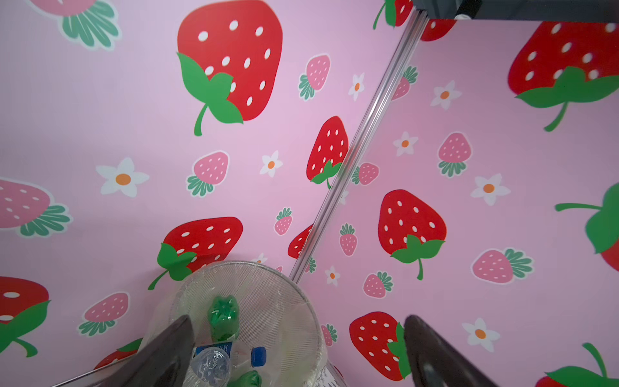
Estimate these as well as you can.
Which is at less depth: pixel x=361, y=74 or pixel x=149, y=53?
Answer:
pixel x=149, y=53
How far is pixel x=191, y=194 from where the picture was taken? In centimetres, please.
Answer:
40.7
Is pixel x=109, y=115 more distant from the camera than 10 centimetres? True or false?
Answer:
true
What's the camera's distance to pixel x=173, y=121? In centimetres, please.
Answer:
32.5
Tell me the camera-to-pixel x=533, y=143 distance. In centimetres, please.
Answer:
43.7
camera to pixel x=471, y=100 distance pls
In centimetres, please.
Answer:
50.2
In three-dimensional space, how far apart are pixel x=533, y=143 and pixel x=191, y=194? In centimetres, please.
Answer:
68.1
